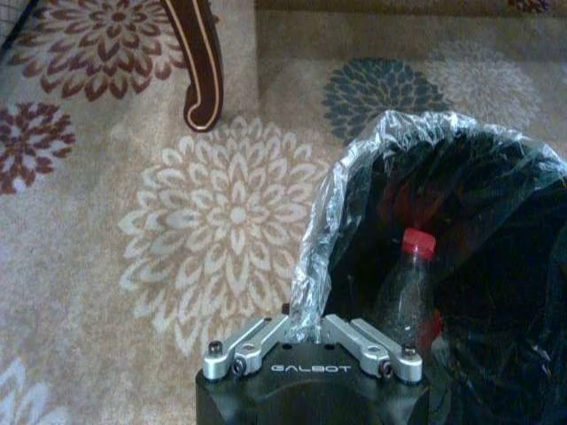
Along the viewing direction, how far away is point column 88, row 350 in cm? 44.0 cm.
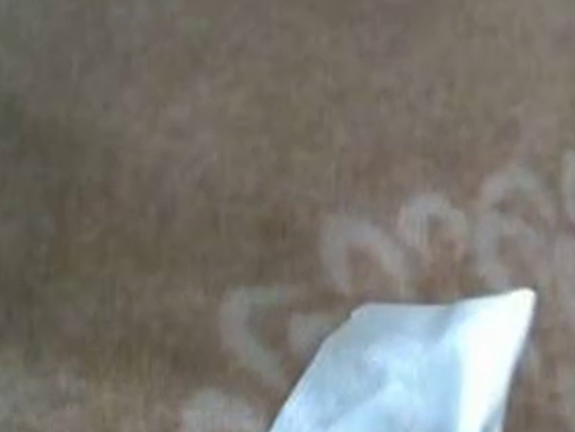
Along the viewing direction, how far away is point column 3, row 209 in cm? 35.2 cm.
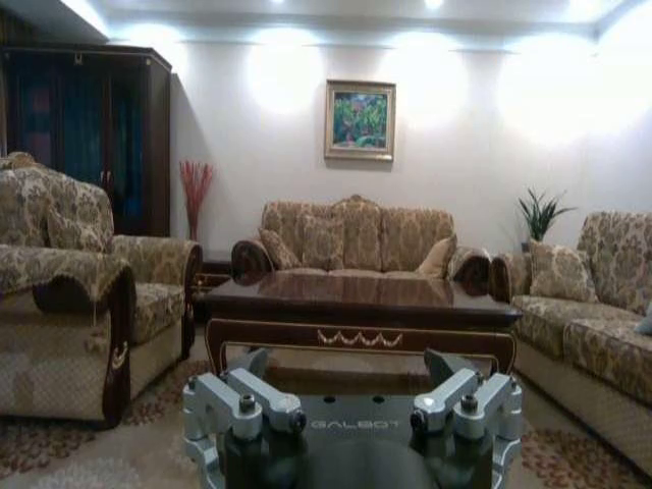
Along the viewing direction, how far away is point column 256, row 36 in cm? 361.9 cm.
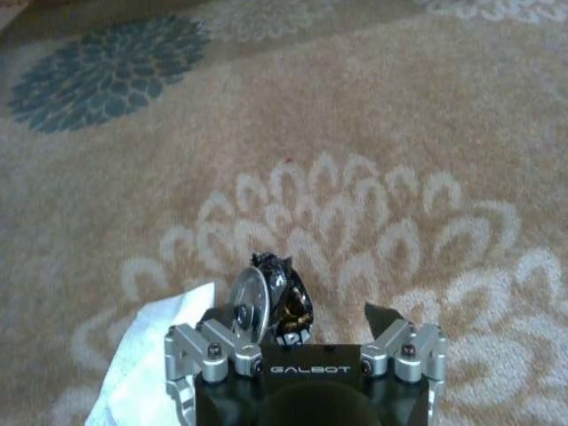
Along the viewing direction, how far away is point column 411, row 166 in cm? 30.3 cm.
